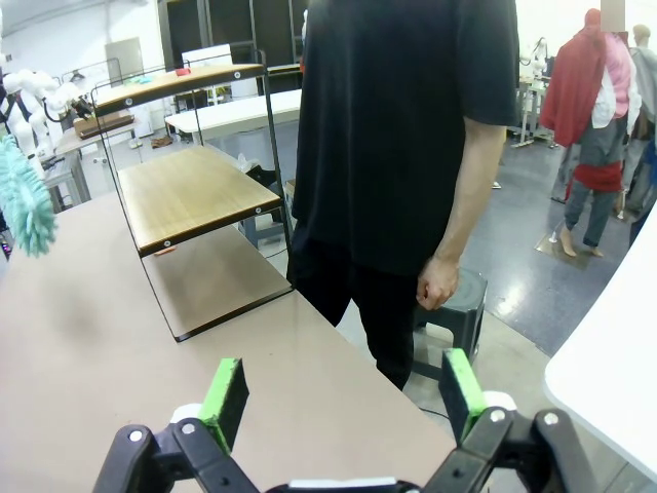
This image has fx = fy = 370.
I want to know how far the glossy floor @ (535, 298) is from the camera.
I'd say 175.3 cm.
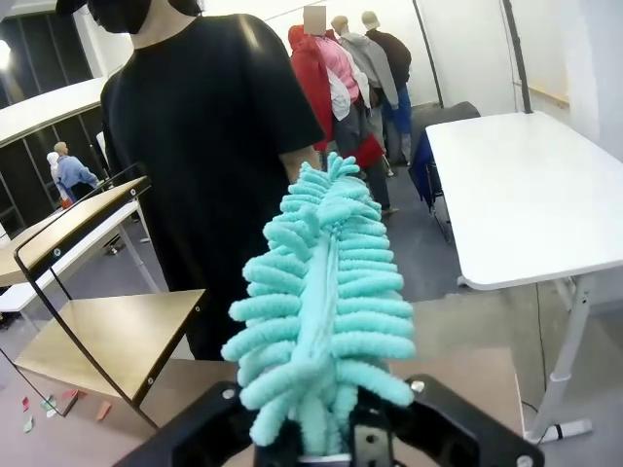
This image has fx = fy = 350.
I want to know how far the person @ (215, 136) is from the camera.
I'd say 57.0 cm.
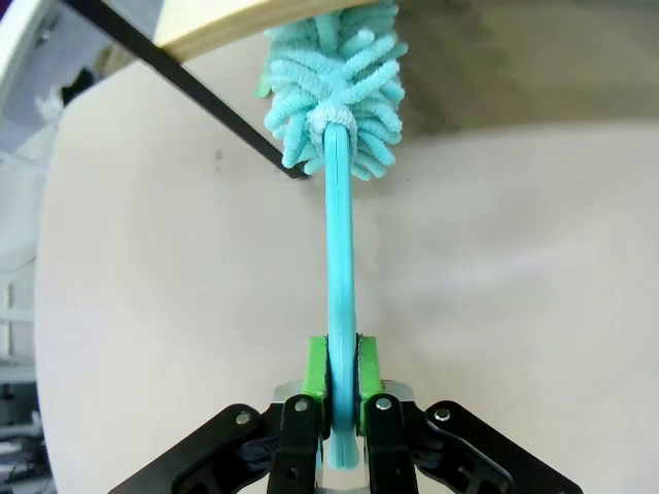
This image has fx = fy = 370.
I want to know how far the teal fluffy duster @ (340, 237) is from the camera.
I'd say 13.6 cm.
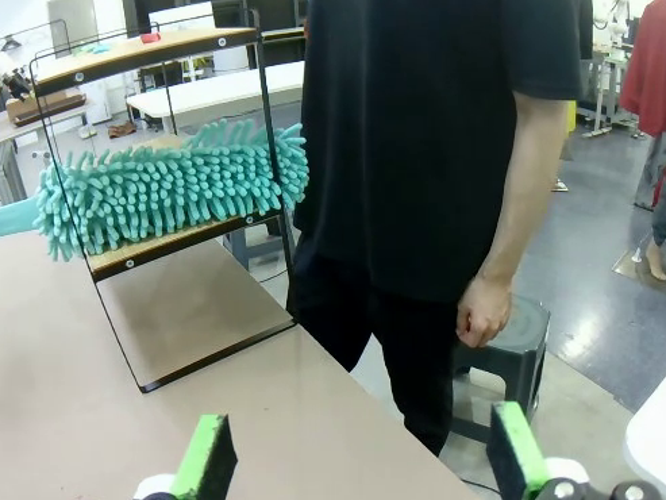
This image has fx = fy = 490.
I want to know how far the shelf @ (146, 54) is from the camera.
I'd say 37.1 cm.
